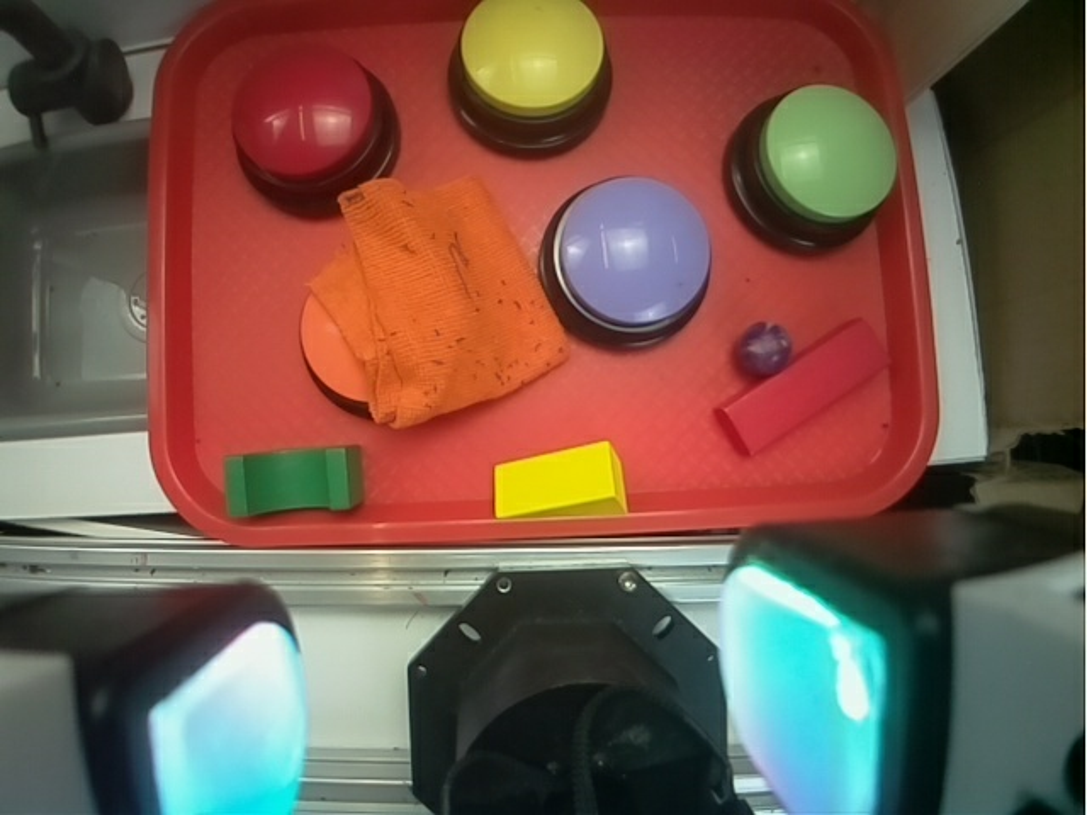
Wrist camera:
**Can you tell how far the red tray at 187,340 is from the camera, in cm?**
About 29.3 centimeters.

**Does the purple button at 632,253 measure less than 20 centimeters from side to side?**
Yes.

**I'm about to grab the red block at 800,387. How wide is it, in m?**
Around 0.028 meters, I'd say.

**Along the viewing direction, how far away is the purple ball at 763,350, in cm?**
26.7 centimeters or so.

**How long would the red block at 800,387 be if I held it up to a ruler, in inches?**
I'd put the red block at 800,387 at 3.7 inches.

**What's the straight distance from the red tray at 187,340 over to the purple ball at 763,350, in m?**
Approximately 0.296 meters.

